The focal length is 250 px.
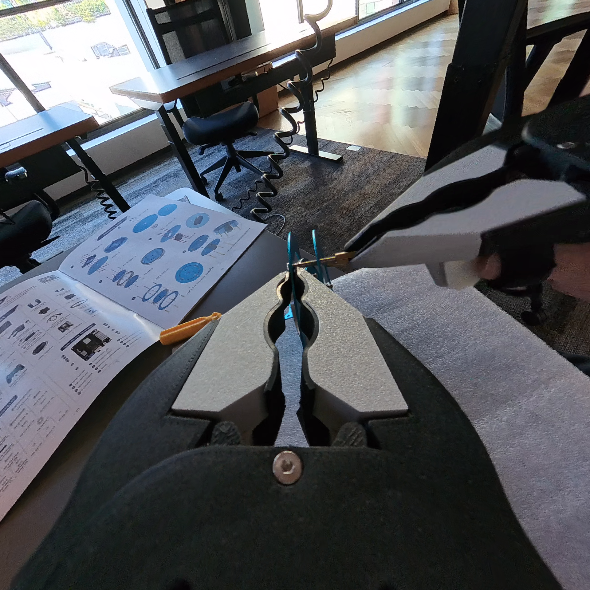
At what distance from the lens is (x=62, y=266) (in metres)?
0.404

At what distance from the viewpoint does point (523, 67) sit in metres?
0.501

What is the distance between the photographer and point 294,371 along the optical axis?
22.7 centimetres

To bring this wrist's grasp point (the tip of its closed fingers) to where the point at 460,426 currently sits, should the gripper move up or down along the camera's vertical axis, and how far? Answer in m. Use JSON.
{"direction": "down", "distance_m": 0.047}

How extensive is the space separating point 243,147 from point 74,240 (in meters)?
1.724

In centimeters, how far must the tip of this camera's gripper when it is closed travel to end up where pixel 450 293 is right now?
18.2

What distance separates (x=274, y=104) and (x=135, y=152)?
5.529 feet

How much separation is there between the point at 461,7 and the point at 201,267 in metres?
1.006

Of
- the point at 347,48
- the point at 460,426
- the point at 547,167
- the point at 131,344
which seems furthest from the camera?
the point at 347,48

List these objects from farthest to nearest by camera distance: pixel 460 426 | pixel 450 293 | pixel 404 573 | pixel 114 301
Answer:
1. pixel 114 301
2. pixel 450 293
3. pixel 460 426
4. pixel 404 573

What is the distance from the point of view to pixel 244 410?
68 mm

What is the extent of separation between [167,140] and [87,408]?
3325 mm

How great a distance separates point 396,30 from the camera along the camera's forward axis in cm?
422.6

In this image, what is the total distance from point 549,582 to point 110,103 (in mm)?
3730

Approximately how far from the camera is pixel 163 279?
343 millimetres

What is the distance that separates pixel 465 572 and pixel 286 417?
179mm

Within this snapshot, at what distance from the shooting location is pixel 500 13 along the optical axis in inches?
13.02

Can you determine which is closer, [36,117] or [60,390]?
[60,390]

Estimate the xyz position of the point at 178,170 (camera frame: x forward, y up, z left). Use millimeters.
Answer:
(2438, 1224, 1143)

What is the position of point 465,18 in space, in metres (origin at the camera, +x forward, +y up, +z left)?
(0.354, 0.395, -0.244)

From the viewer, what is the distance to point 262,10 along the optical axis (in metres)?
2.981

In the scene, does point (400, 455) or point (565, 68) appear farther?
point (565, 68)

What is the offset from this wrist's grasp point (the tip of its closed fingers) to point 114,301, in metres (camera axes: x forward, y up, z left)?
(0.184, -0.024, 0.245)

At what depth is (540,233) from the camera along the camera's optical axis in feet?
0.350

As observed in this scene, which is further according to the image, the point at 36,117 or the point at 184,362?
the point at 36,117

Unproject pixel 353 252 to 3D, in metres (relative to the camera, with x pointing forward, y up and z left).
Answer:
(0.151, 0.026, -0.036)

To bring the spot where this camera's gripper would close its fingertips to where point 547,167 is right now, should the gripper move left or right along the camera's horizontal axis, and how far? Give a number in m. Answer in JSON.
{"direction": "right", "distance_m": 0.130}
